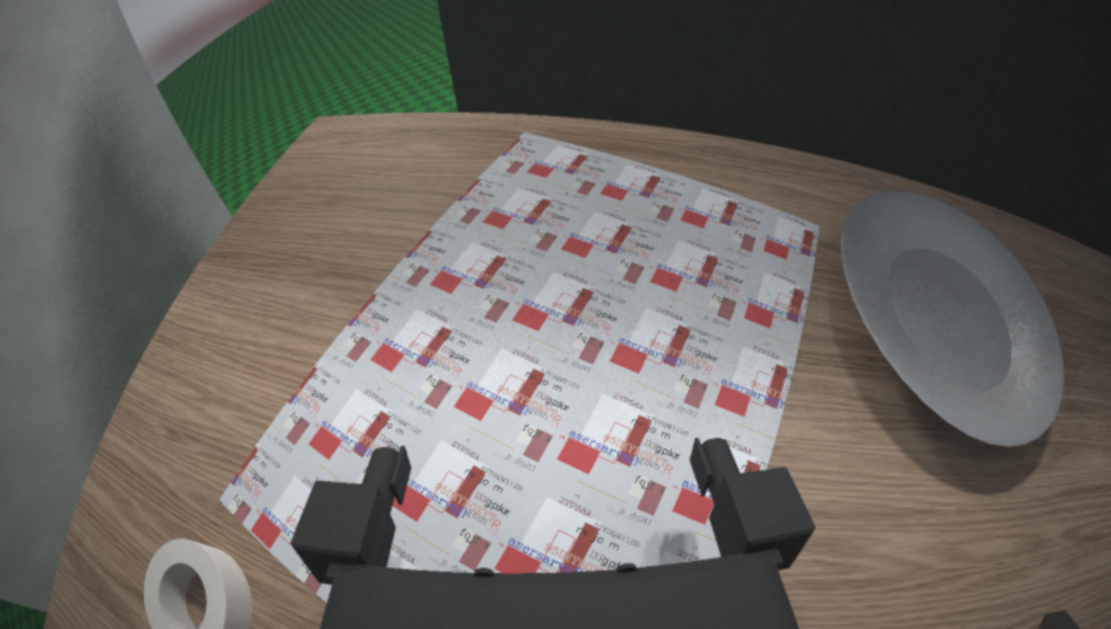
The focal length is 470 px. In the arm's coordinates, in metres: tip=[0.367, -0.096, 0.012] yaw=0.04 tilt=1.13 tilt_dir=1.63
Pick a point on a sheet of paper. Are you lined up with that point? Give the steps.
Sheet of paper: pixel (550, 371)
Spot straight below the gripper: (554, 479)
Offset right in the picture ≈ 0.000 m
Offset up in the picture ≈ 0.050 m
Picture right, in the arm's axes = (cos(yaw), sin(yaw)) = (cos(0.04), sin(0.04)) = (0.999, 0.040)
Picture up, in the arm's axes = (-sin(yaw), cos(yaw)) = (-0.040, 0.999)
Move = offset right × picture right + offset up × picture up = 0.000 × (0.999, 0.040) + 0.050 × (-0.040, 0.999) = (-0.002, 0.050) m
New position = tip + move = (0.367, -0.096) + (-0.002, 0.050) = (0.365, -0.046) m
Distance to move = √((-0.002)² + 0.050²) = 0.050 m
Lined up (within 0.02 m)? 0.050 ≥ 0.02, so no
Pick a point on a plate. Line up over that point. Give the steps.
Plate: pixel (954, 316)
Spot straight below the gripper: (554, 479)
Offset right in the picture ≈ 0.241 m
Offset up in the picture ≈ 0.060 m
Picture right, in the arm's axes = (cos(yaw), sin(yaw)) = (cos(0.04), sin(0.04)) = (0.999, 0.040)
Picture up, in the arm's axes = (-sin(yaw), cos(yaw)) = (-0.040, 0.999)
Move = offset right × picture right + offset up × picture up = 0.241 × (0.999, 0.040) + 0.060 × (-0.040, 0.999) = (0.238, 0.070) m
New position = tip + move = (0.367, -0.096) + (0.238, 0.070) = (0.605, -0.026) m
Distance to move = √(0.238² + 0.070²) = 0.248 m
Already lined up (within 0.02 m)? 0.248 ≥ 0.02, so no
